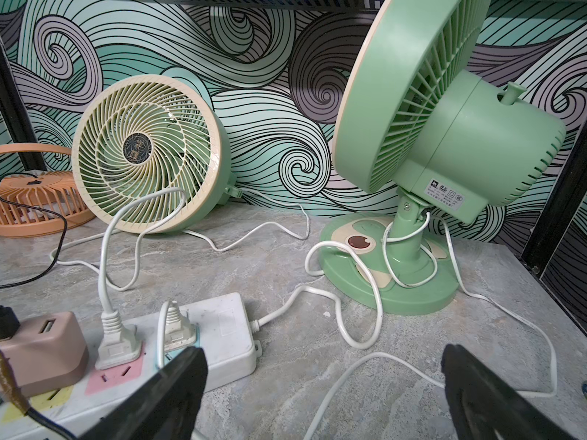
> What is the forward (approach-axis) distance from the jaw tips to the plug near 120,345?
7.6 centimetres
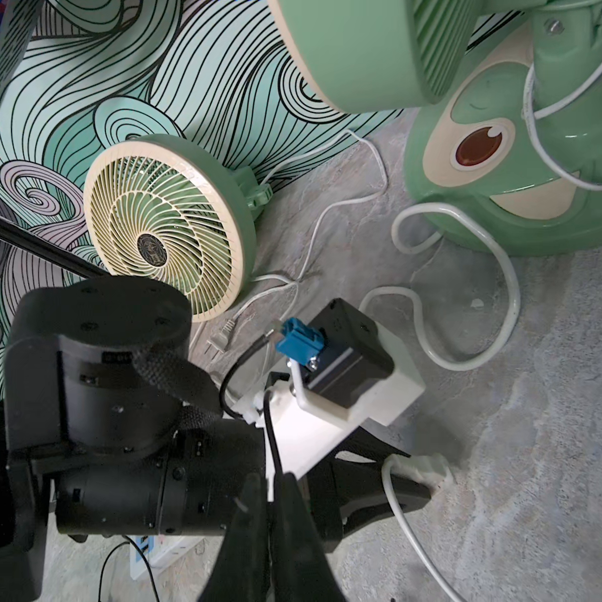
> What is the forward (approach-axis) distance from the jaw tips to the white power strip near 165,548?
14.5 centimetres
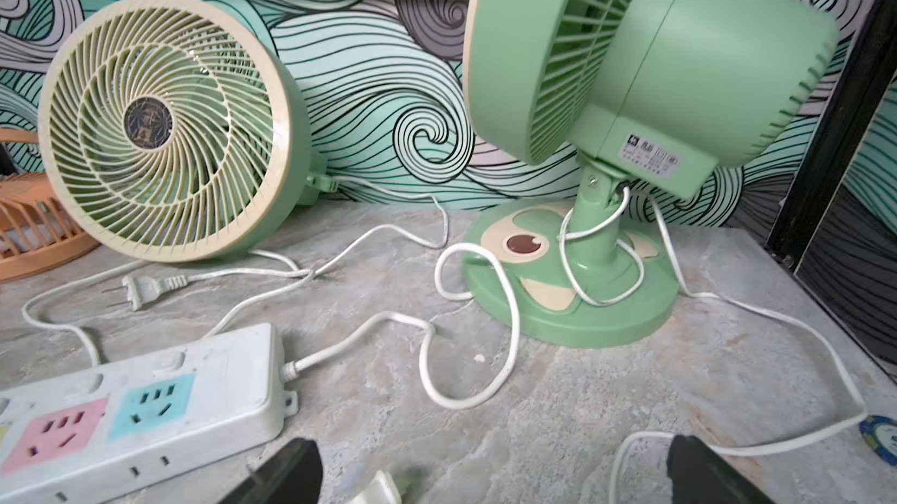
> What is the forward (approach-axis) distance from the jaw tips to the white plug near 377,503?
5.2 centimetres
